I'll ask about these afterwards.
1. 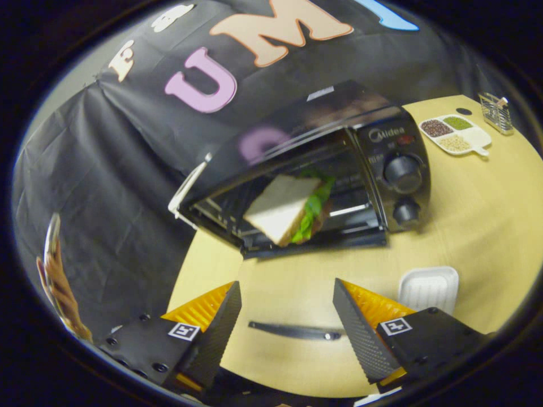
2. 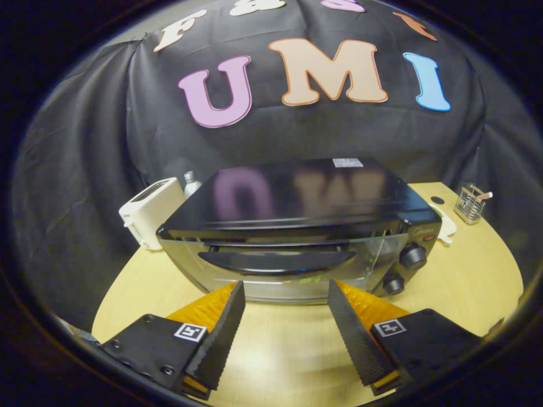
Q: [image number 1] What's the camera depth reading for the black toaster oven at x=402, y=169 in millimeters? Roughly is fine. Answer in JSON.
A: {"estimate_mm": 119}
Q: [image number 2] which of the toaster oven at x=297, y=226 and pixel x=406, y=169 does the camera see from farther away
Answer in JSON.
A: {"estimate": "pixel x=406, y=169"}
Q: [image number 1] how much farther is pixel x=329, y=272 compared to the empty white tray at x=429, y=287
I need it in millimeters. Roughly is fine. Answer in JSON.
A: {"estimate_mm": 112}
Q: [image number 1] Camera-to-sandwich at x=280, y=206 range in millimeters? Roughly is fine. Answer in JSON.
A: {"estimate_mm": 258}
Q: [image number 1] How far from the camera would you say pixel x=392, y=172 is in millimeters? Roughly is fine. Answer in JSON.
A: {"estimate_mm": 127}
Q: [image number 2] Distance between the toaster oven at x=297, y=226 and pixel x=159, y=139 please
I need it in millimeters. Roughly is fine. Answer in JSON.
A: {"estimate_mm": 782}
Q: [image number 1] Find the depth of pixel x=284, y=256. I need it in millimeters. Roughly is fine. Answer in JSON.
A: {"estimate_mm": 327}
